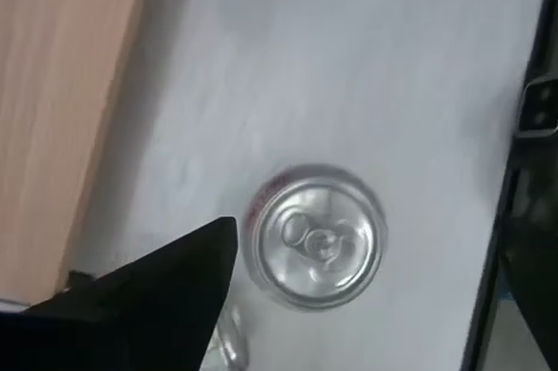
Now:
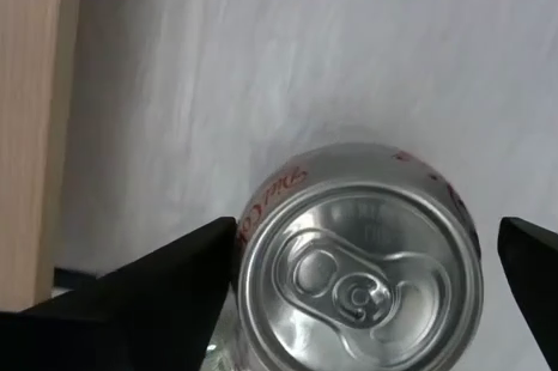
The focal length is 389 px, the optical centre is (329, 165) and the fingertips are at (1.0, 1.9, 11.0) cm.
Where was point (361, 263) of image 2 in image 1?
[320, 225]
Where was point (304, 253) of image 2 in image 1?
[289, 219]
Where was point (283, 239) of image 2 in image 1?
[279, 211]
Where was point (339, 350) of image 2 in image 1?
[306, 276]
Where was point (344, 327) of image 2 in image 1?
[310, 261]
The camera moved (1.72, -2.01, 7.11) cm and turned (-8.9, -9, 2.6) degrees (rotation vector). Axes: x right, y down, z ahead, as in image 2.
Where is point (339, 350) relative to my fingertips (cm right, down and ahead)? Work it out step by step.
Match in image 1: (306, 276)
Lens distortion: small
Corrected for the turn = (306, 276) rotated by (8.9, 9, -2.6) degrees = (371, 213)
Parallax in y = 213 − 350 = -137 px
Pixels from centre = 213 − 165 = 48 px
Depth = (focal length × move down − pixels from centre × move ahead) ÷ parallax = (389 × (-2.01) − 48 × 7.11) ÷ (-137) = (-781.89 − 341.28) ÷ (-137) = -1123.17 ÷ (-137) = 8.2 cm
Right of the camera = (x − centre x) × depth ÷ focal length = (339 − 329) × 8.2 ÷ 389 = 0.2 cm
Down from the camera = (y − centre y) × depth ÷ focal length = (350 − 165) × 8.2 ÷ 389 = 3.9 cm
From the fingertips = (right, down, depth) − fingertips = (0.2, 3.9, 8.2) − (1.0, 1.9, 11.0) = (-0.8, 2.0, -2.8) cm
Would the fingertips close on that exact spot? maybe
